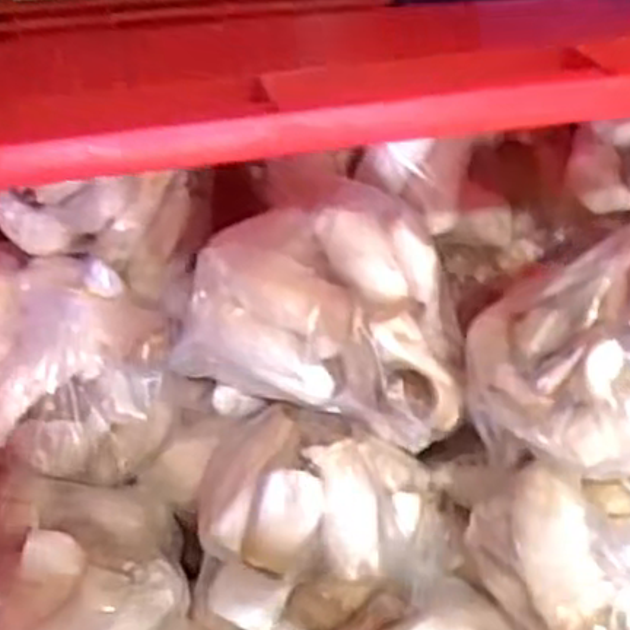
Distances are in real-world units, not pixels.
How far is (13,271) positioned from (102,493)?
0.455 ft

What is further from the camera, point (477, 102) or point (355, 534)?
point (355, 534)

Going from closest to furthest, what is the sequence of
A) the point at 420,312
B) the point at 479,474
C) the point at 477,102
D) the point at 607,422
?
the point at 477,102, the point at 607,422, the point at 420,312, the point at 479,474

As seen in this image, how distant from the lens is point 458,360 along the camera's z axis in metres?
0.600

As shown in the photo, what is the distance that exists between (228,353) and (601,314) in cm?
19.6

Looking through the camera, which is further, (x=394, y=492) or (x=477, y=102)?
(x=394, y=492)

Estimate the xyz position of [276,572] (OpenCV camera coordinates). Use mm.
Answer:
(-22, 144, 579)

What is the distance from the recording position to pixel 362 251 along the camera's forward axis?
546 millimetres

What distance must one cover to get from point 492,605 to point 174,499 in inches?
8.06

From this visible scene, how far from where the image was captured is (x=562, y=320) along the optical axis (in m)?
0.511

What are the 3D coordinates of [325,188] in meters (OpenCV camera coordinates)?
(0.007, -0.070, 0.591)

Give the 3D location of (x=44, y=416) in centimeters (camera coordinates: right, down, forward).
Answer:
(-15.5, 5.9, 61.3)

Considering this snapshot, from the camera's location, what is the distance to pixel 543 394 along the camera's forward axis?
19.98 inches

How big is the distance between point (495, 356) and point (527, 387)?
34mm

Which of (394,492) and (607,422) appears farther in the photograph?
(394,492)

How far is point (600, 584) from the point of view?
51.3 cm

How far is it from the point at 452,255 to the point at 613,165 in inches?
4.52

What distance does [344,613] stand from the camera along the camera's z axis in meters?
0.594

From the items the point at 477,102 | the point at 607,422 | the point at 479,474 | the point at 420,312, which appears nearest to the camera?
the point at 477,102

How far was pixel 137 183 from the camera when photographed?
0.611 metres

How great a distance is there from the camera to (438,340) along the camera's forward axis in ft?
1.909

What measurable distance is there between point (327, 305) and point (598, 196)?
210 mm

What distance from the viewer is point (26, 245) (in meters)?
0.614
